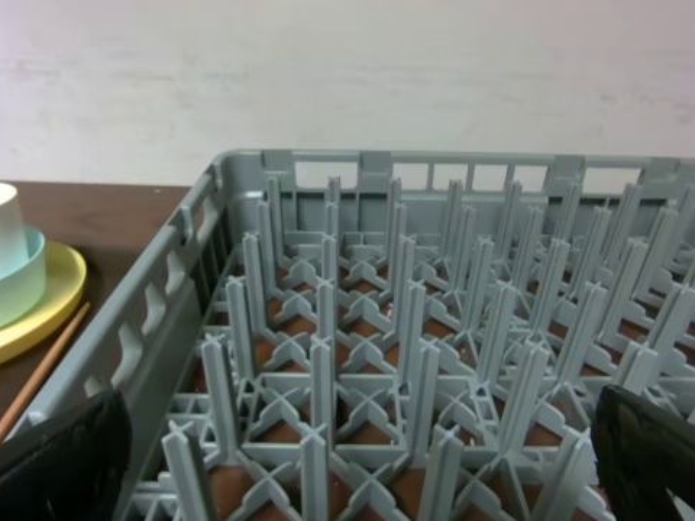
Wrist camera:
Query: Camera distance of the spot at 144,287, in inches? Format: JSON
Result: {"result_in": 10.6}
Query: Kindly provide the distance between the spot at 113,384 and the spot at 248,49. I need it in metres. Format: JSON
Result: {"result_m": 0.427}
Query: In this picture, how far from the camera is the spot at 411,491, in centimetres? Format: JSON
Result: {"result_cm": 25.5}
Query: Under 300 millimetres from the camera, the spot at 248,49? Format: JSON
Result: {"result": false}
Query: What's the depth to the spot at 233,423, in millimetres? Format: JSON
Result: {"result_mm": 253}
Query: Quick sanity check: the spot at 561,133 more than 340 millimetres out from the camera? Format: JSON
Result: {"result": true}
